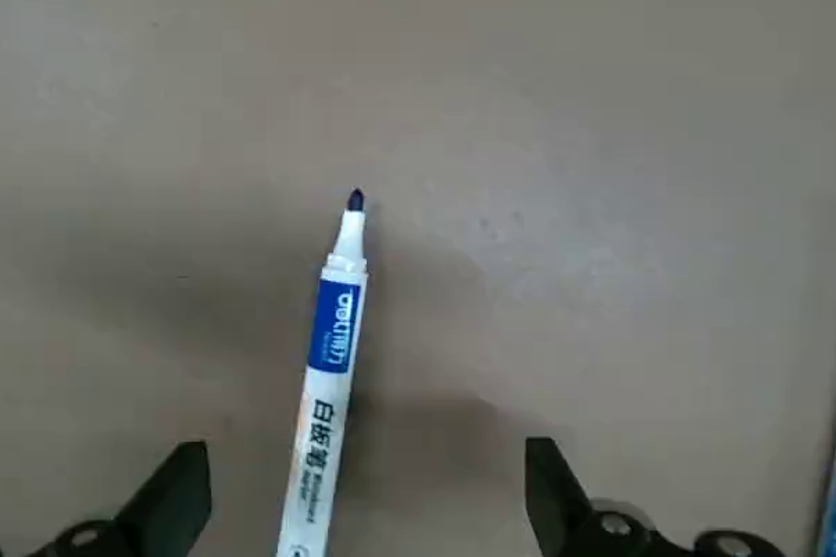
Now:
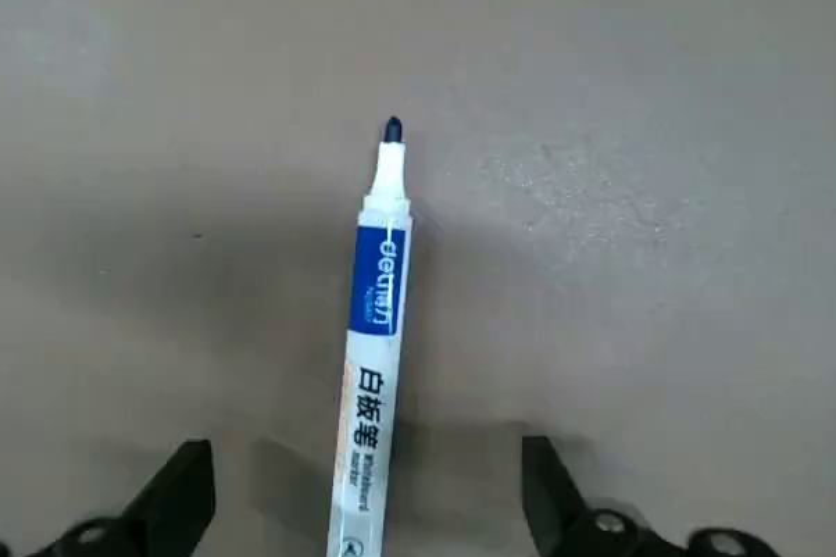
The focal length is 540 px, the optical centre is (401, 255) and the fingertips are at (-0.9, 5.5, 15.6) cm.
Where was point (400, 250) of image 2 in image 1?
[356, 302]
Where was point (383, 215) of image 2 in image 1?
[343, 273]
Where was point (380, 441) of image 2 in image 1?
[329, 463]
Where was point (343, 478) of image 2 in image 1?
[294, 492]
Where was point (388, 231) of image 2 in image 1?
[346, 285]
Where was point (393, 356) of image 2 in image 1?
[345, 389]
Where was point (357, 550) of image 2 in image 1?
out of view
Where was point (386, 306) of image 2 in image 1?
[341, 348]
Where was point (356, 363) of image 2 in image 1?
[311, 395]
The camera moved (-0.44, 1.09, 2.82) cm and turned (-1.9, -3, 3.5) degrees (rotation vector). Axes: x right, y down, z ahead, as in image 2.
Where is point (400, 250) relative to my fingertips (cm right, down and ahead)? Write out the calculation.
Match in image 1: (356, 302)
Lens distortion: small
Without the rotation = (356, 302) rotated by (1.9, 3, -3.5) degrees = (387, 286)
Parallax in y = 286 - 250 = 36 px
Pixels from centre = 286 - 255 = 31 px
Depth = (focal length * move down - pixels from centre * move ahead) / parallax = (540 * 1.09 - 31 * 2.82) / 36 = (588.6 - 87.42) / 36 = 501.18 / 36 = 13.9 cm
Right of the camera = (x - centre x) * depth / focal length = (400 - 401) * 13.9 / 540 = 0.0 cm
Down from the camera = (y - centre y) * depth / focal length = (250 - 255) * 13.9 / 540 = -0.1 cm
From the fingertips = (right, down, depth) - fingertips = (0.0, -0.1, 13.9) - (-0.9, 5.5, 15.6) = (0.9, -5.6, -1.7) cm
Between the fingers? no
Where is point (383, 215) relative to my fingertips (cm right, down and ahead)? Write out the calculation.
Match in image 1: (343, 273)
Lens distortion: small
Without the rotation = (343, 273) rotated by (1.9, 3, -3.5) degrees = (372, 258)
Parallax in y = 258 - 215 = 43 px
Pixels from centre = 258 - 255 = 3 px
Depth = (focal length * move down - pixels from centre * move ahead) / parallax = (540 * 1.09 - 3 * 2.82) / 43 = (588.6 - 8.46) / 43 = 580.14 / 43 = 13.5 cm
Right of the camera = (x - centre x) * depth / focal length = (383 - 401) * 13.5 / 540 = -0.5 cm
Down from the camera = (y - centre y) * depth / focal length = (215 - 255) * 13.5 / 540 = -1.0 cm
From the fingertips = (right, down, depth) - fingertips = (-0.5, -1.0, 13.5) - (-0.9, 5.5, 15.6) = (0.4, -6.5, -2.1) cm
Between the fingers? no
